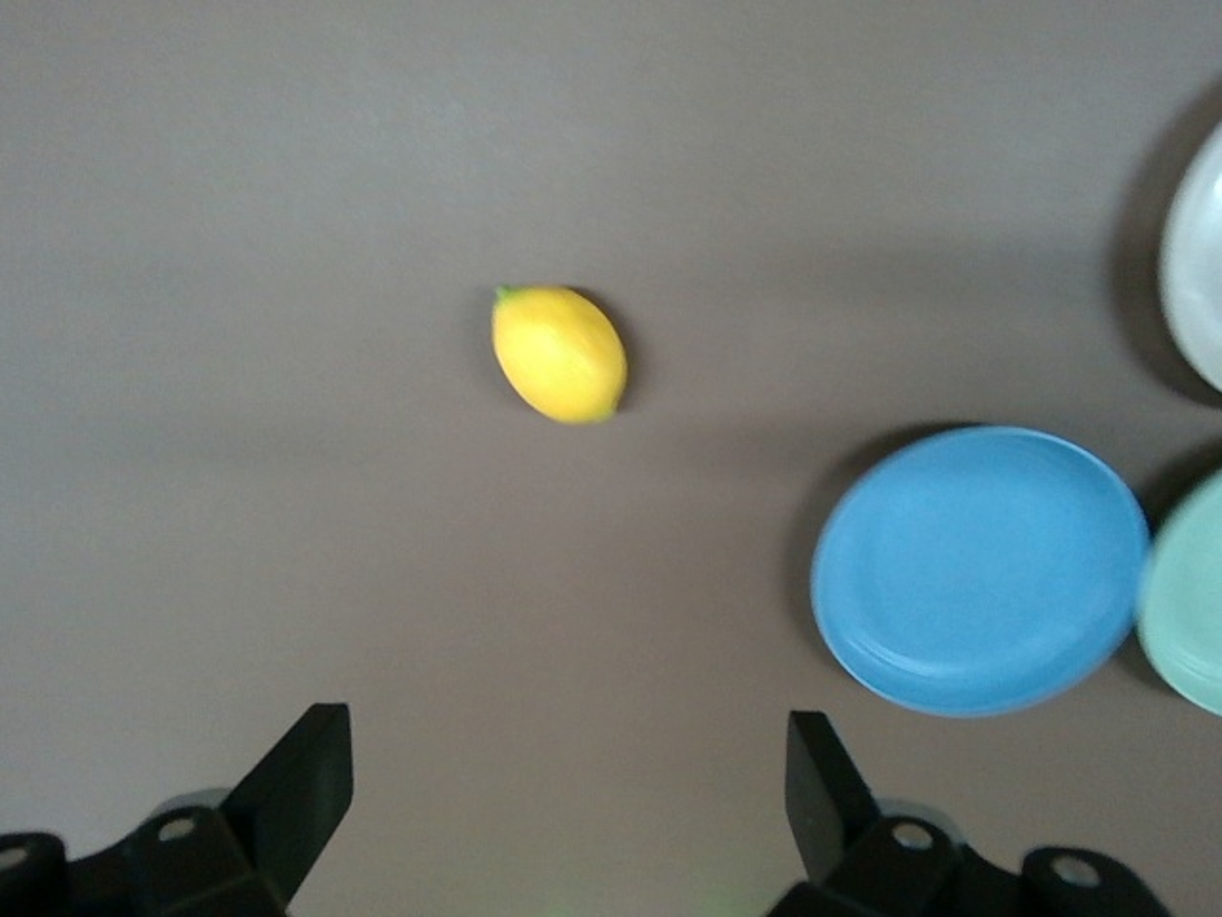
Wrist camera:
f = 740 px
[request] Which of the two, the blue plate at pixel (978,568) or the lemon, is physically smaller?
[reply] The lemon
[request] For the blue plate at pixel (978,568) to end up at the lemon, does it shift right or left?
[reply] Left
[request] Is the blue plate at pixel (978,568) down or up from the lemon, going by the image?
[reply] Down
